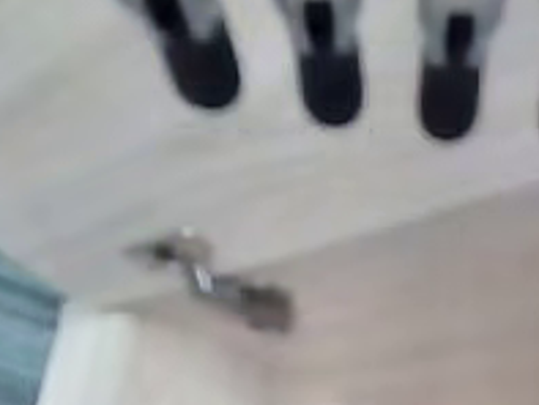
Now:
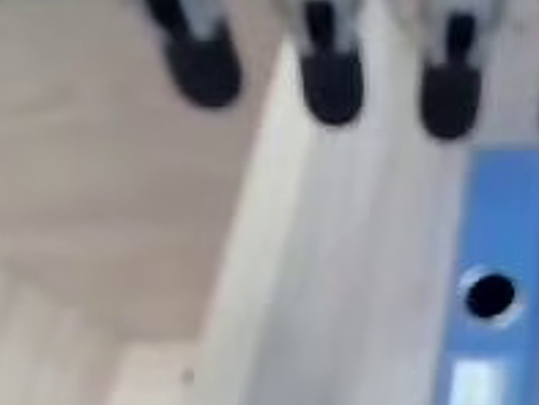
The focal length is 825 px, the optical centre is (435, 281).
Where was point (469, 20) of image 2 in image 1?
on the gripper
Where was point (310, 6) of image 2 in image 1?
on the gripper
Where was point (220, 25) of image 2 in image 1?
on the gripper
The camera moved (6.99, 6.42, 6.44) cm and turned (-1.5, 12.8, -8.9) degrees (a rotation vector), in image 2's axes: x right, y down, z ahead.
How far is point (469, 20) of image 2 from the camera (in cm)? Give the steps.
Match in image 1: it moves with the camera, so can't triangulate
Depth by eye ≈ 12.8 cm
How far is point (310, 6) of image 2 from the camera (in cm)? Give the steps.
Match in image 1: it moves with the camera, so can't triangulate
Depth by eye ≈ 13.4 cm
